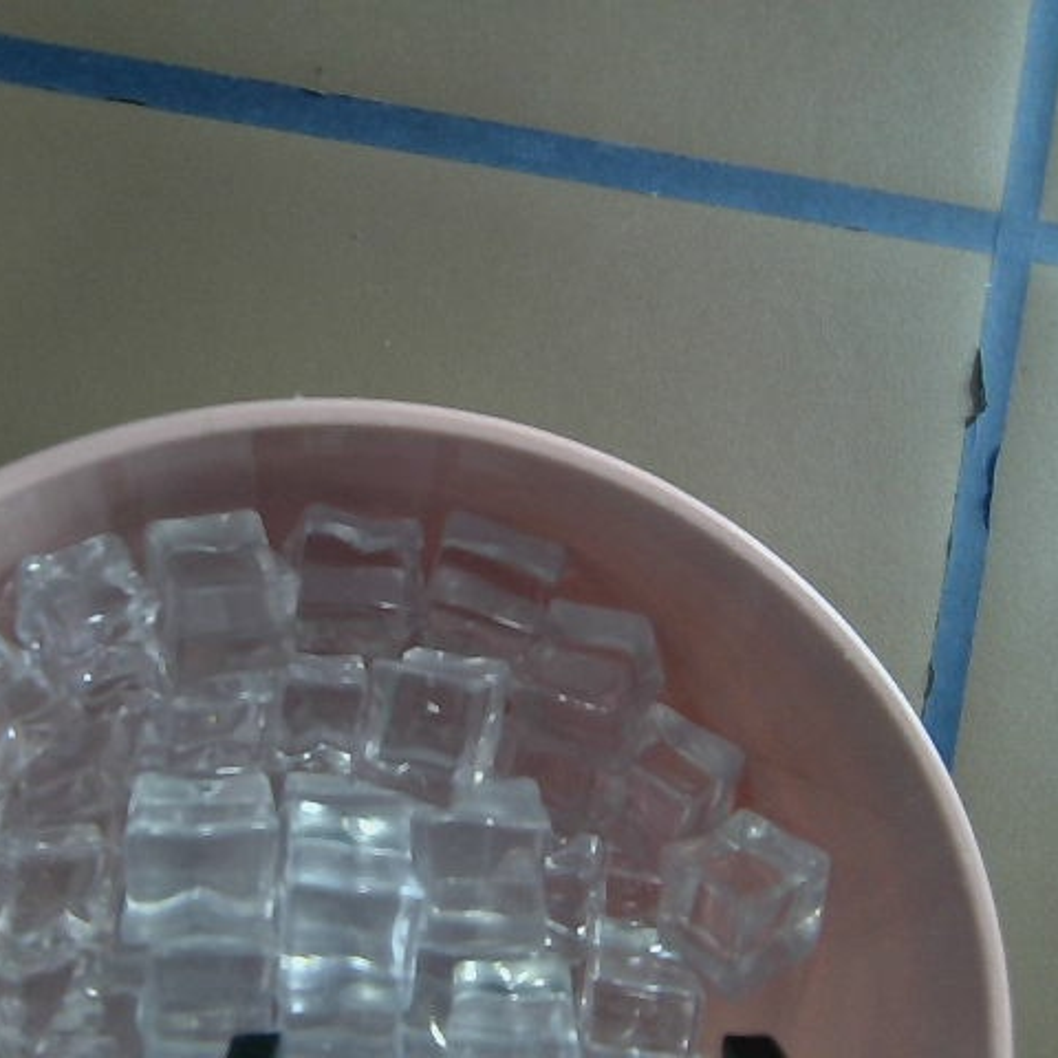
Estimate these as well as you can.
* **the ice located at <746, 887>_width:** 3.4 centimeters.
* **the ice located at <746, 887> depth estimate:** 18.7 centimeters.
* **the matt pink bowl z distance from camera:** 16.7 centimeters.
